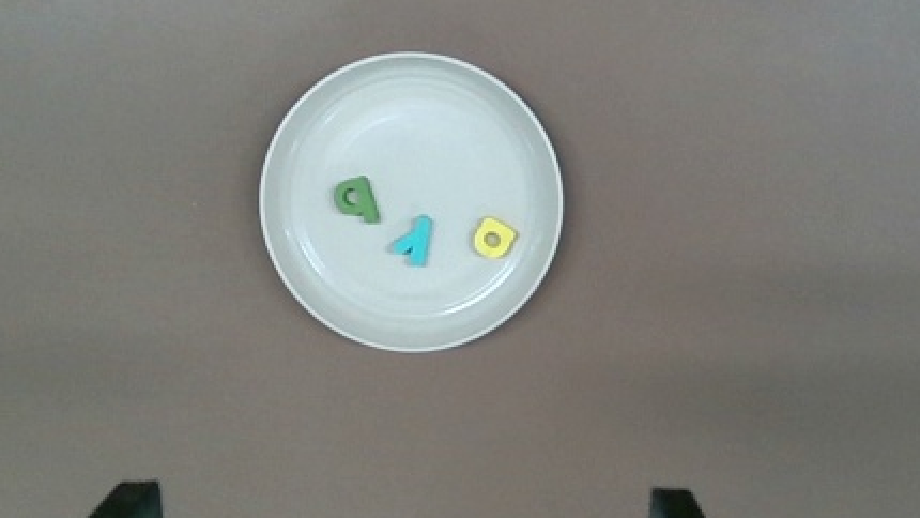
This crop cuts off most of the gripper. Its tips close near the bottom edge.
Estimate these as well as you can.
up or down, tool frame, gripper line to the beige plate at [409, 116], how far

On the wrist cam picture, the beige plate is away from where the fingers aim, vertically, by 7.2 cm up.

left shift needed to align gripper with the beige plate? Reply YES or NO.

YES

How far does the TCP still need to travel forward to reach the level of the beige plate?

The along-axis distance from the fingertips to the beige plate works out to 40.3 cm.

